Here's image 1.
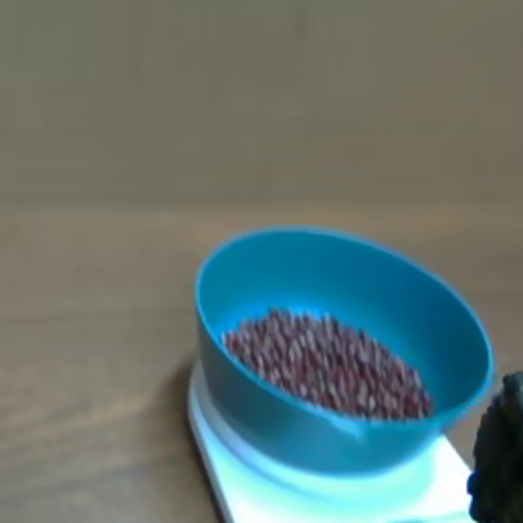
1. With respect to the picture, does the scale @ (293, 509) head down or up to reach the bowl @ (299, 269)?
Up
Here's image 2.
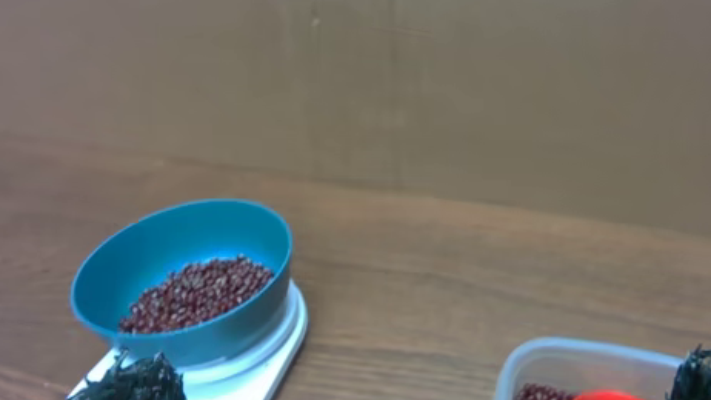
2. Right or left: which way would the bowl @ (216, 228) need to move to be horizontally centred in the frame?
Right
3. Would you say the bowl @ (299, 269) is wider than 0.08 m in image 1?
Yes
